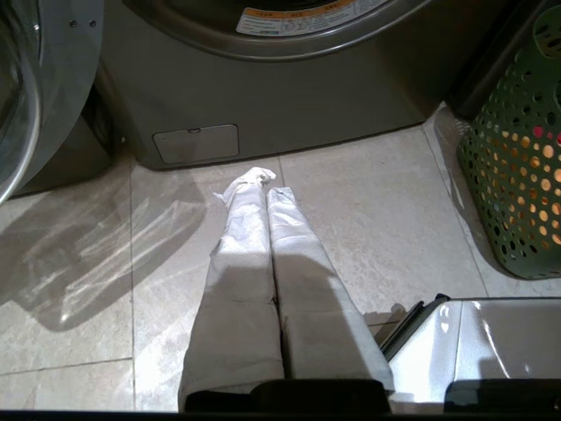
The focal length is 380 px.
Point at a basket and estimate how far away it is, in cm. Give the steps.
Position in the image: (527, 193)
Edges: (530, 41), (530, 278)
Apparent size = 278 − 41 = 237 px
True size ≈ 38.7 cm
Distance = focal length × true size / apparent size = 380 × 38.7 / 237 = 62.1 cm
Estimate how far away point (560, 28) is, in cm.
58.7
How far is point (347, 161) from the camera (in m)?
0.817
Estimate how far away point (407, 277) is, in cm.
70.8
